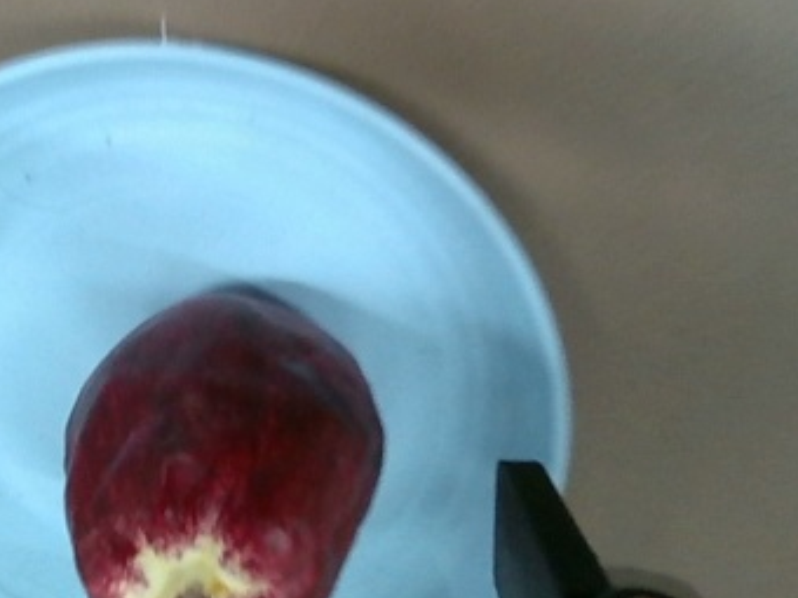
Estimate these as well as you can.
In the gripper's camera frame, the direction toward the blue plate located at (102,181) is up.
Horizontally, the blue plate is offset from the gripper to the left.
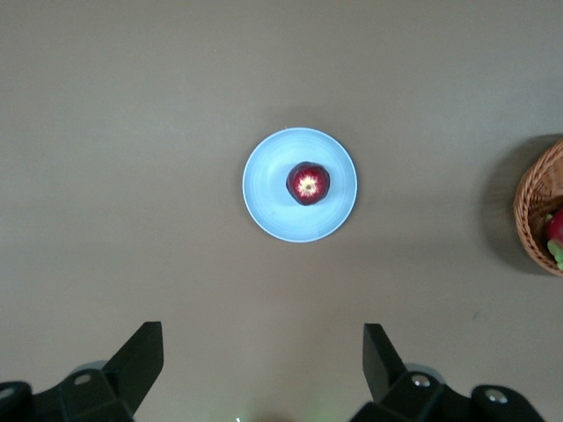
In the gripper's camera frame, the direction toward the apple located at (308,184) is up.
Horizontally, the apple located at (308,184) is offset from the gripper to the right.
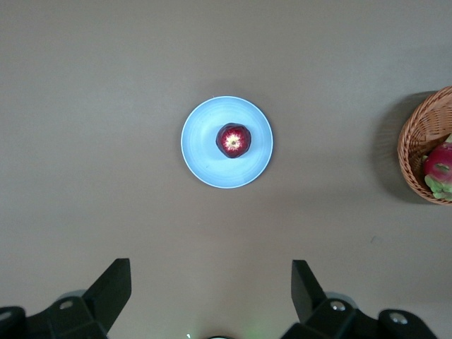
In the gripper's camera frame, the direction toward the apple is up.
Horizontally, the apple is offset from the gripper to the right.
